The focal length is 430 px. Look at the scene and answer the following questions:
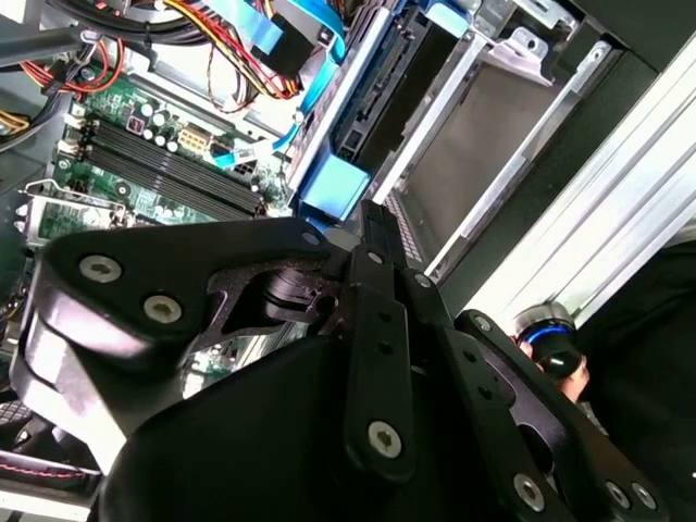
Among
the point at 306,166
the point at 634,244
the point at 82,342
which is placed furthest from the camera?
the point at 634,244

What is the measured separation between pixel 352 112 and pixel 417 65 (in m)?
0.033

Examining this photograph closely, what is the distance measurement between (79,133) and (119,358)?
0.959ft

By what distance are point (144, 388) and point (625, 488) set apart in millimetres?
92

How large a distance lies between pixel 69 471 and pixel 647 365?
0.699m

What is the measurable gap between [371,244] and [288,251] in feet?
0.110

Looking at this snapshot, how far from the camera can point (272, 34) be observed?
122 millimetres

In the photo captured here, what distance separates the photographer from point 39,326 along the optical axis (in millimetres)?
69

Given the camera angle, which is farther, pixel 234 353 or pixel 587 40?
pixel 234 353

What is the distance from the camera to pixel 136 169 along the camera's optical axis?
321 mm

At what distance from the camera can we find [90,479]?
0.296 metres

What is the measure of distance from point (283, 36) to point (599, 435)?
0.131 m

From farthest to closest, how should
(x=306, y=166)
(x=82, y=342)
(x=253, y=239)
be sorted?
(x=306, y=166)
(x=253, y=239)
(x=82, y=342)

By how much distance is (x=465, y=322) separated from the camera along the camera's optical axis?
122mm

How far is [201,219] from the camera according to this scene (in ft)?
1.156

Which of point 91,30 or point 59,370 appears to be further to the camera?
point 91,30

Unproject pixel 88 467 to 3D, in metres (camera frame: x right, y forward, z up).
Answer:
(-0.176, 0.290, -0.142)

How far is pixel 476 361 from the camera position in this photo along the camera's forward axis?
0.096 m

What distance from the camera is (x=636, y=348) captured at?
2.108 feet

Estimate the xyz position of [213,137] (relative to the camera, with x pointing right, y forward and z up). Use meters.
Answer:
(-0.098, 0.318, 0.090)

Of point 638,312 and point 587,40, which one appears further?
point 638,312

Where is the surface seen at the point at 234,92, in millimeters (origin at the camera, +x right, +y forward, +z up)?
(-79, 303, 117)

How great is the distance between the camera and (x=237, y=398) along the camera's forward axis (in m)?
0.069
